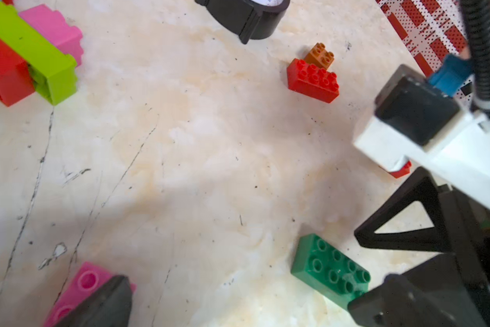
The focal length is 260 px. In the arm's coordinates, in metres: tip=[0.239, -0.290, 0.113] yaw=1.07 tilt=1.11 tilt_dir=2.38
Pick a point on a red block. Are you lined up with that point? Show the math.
Red block: at (312, 82)
Spot straight below the gripper: (181, 304)
Error right in the image ~ 0.118 m
Error up in the image ~ 0.213 m
Image right, in the arm's axes = (cos(yaw), sin(yaw)) = (cos(1.07), sin(1.07)) = (0.480, 0.877)
Image up, in the arm's axes = (-sin(yaw), cos(yaw)) = (-0.877, 0.480)
Move = error right * image right + error up * image up = 0.118 * (0.480, 0.877) + 0.213 * (-0.877, 0.480) = (-0.130, 0.206) m
Goal = tip + move = (0.239, -0.290) + (-0.130, 0.206) = (0.109, -0.084) m
Distance to move = sqrt((-0.130)**2 + 0.206**2) = 0.244 m
Lined up (within 0.02 m)? 0.244 >= 0.02, so no
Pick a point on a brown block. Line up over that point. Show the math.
Brown block: at (320, 56)
Spot straight below the gripper: (181, 304)
Error right in the image ~ 0.137 m
Error up in the image ~ 0.263 m
Image right, in the arm's axes = (cos(yaw), sin(yaw)) = (cos(1.07), sin(1.07)) = (0.480, 0.877)
Image up, in the arm's axes = (-sin(yaw), cos(yaw)) = (-0.877, 0.480)
Move = error right * image right + error up * image up = 0.137 * (0.480, 0.877) + 0.263 * (-0.877, 0.480) = (-0.165, 0.246) m
Goal = tip + move = (0.239, -0.290) + (-0.165, 0.246) = (0.074, -0.044) m
Distance to move = sqrt((-0.165)**2 + 0.246**2) = 0.296 m
Lined up before moving (within 0.02 m)? 0.296 >= 0.02, so no
